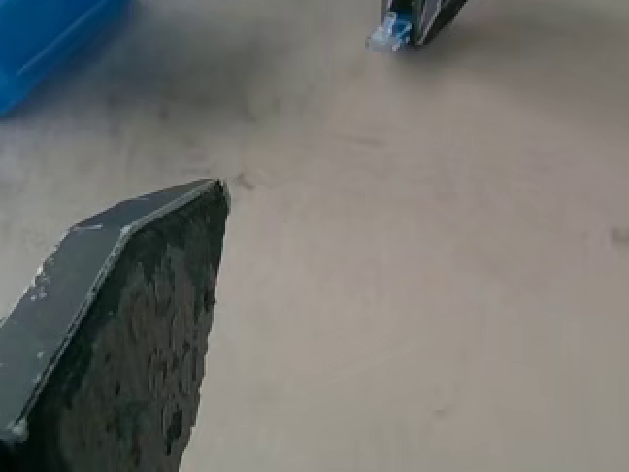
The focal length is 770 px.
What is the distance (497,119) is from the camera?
27.9cm

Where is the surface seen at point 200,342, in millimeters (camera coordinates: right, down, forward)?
(-13, 13, 97)

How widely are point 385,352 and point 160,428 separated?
0.140 m

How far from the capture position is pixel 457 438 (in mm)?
203

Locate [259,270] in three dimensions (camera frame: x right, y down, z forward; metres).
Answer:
(-0.016, 0.010, 0.234)

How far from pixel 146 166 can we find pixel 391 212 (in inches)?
3.17

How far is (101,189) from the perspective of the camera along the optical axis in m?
0.250

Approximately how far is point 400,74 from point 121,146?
0.106 m

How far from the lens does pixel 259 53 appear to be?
0.968 ft

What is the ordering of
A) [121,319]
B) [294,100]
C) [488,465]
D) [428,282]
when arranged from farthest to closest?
[294,100] → [428,282] → [488,465] → [121,319]

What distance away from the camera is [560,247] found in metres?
0.242

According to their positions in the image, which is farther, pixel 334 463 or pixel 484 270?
pixel 484 270

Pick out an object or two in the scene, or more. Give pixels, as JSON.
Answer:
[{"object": "blue cable", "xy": [387, 33]}]

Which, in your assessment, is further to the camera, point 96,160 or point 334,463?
point 96,160

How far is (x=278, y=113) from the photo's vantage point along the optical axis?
27.5 centimetres

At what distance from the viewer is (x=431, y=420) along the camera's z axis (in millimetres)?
206

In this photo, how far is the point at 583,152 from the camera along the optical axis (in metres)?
0.271

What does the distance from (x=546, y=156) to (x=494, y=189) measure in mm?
28
